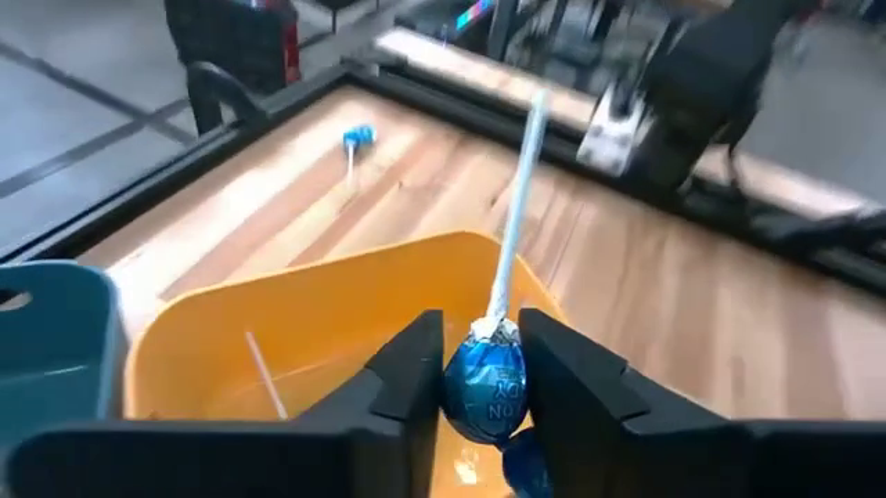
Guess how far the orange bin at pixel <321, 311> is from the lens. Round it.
About 27 cm
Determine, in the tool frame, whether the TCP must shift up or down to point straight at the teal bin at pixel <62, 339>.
Down
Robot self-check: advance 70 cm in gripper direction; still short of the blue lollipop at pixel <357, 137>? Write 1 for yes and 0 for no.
0
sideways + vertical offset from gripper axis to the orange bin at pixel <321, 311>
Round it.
8 cm left, then 7 cm down
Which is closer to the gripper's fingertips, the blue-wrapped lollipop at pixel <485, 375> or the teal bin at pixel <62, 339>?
The blue-wrapped lollipop
